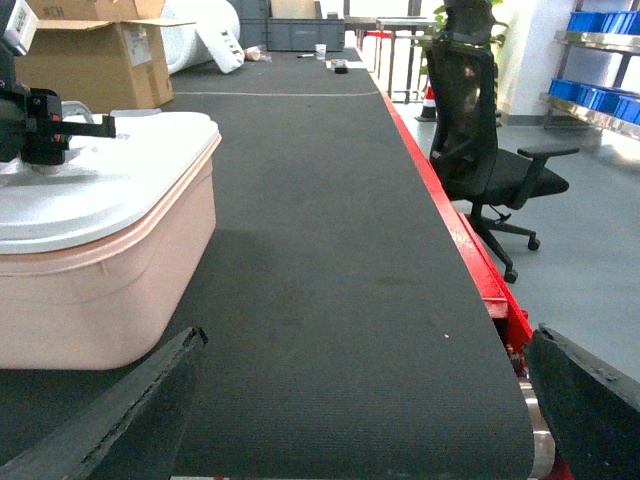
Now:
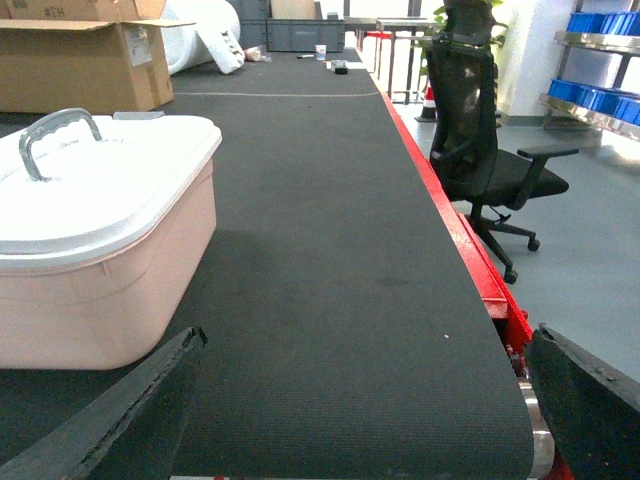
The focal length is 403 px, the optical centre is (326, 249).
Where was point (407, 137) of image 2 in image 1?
[407, 136]
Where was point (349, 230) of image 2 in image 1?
[349, 229]
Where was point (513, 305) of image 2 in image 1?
[513, 304]
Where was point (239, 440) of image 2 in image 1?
[238, 440]
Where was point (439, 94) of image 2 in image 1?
[439, 93]
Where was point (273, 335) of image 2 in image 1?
[273, 335]
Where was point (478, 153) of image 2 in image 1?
[478, 152]
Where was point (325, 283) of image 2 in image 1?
[325, 283]
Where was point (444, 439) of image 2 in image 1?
[444, 439]
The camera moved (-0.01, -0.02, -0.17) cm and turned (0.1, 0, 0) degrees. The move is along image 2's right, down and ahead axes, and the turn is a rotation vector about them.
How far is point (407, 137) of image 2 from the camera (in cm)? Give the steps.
Same point in image 1: (407, 136)
Lens distortion: small
With the camera's turn undone = (407, 136) rotated by (-0.1, 0, 0) degrees = (407, 137)
Parallax in x = 407 - 407 = 0 px, too small to triangulate
Estimated depth ~ 101.8 cm
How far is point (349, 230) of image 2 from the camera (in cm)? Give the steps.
Same point in image 1: (349, 229)
Lens distortion: small
With the camera's turn undone = (349, 229) rotated by (-0.1, 0, 0) degrees = (349, 230)
Parallax in x = 349 - 349 = 0 px, too small to triangulate
Estimated depth ~ 59.8 cm
